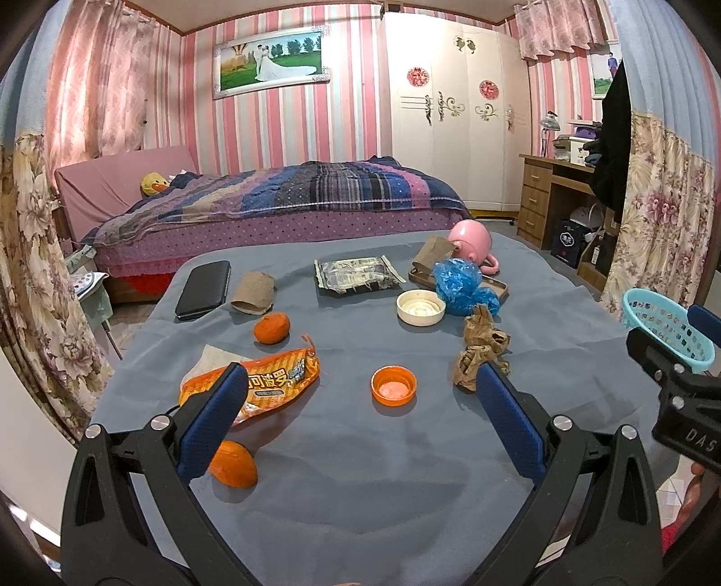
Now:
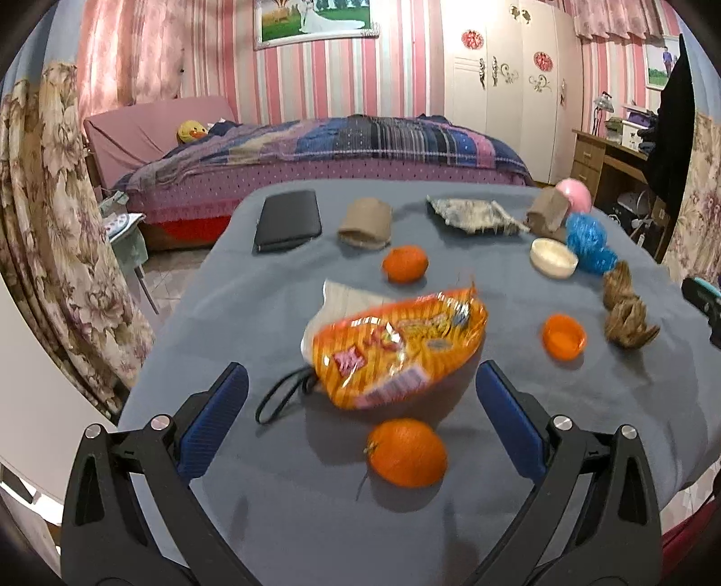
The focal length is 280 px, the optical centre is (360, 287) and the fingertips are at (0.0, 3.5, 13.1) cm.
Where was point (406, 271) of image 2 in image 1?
[267, 335]
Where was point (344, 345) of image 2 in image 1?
[199, 391]
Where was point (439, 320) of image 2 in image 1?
[278, 374]
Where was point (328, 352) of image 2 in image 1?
[188, 395]
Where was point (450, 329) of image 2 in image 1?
[287, 381]
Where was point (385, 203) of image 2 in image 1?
[268, 275]
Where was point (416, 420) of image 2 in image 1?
[235, 442]
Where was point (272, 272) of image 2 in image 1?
[178, 337]
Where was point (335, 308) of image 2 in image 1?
[204, 366]
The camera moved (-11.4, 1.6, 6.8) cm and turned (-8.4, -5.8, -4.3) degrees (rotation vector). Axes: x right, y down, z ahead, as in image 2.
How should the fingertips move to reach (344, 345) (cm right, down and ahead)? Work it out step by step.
Match in image 1: (199, 391)
Lens distortion: too large to triangulate
Depth by eye ≈ 15.4 cm
Right of the camera = (x - centre x) × depth / focal length = (344 - 360) × 15.4 / 280 = -0.9 cm
Down from the camera = (y - centre y) × depth / focal length = (345 - 287) × 15.4 / 280 = 3.2 cm
From the fingertips = (right, down, depth) - fingertips = (-0.9, 3.2, 15.4) - (0.0, 3.5, 13.1) = (-0.9, -0.3, 2.3) cm
Would the fingertips close on that exact spot? no
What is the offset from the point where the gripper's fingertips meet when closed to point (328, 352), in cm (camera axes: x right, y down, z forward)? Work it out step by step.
Match in image 1: (188, 395)
Lens distortion: too large to triangulate
Depth by eye ≈ 14.8 cm
Right of the camera = (x - centre x) × depth / focal length = (328 - 360) × 14.8 / 280 = -1.7 cm
Down from the camera = (y - centre y) × depth / focal length = (352 - 287) × 14.8 / 280 = 3.4 cm
From the fingertips = (right, down, depth) - fingertips = (-1.7, 3.4, 14.8) - (0.0, 3.5, 13.1) = (-1.7, -0.1, 1.7) cm
Would the fingertips close on that exact spot? no
